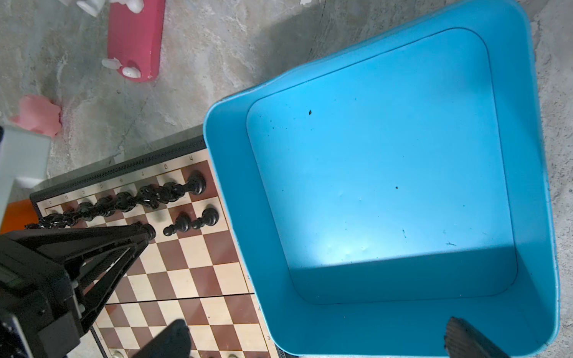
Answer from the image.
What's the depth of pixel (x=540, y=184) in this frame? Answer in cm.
The camera is 11.4 centimeters from pixel (x=540, y=184).
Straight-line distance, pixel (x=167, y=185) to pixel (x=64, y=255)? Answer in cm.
Straight line: 9.1 centimeters.
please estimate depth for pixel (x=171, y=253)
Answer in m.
It's roughly 0.283 meters from the lens.
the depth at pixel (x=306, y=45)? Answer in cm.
Estimated at 20.1 centimeters.
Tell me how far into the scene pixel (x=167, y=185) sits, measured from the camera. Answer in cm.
Maybe 25.8 centimeters.
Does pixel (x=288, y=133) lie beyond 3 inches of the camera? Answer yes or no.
Yes.
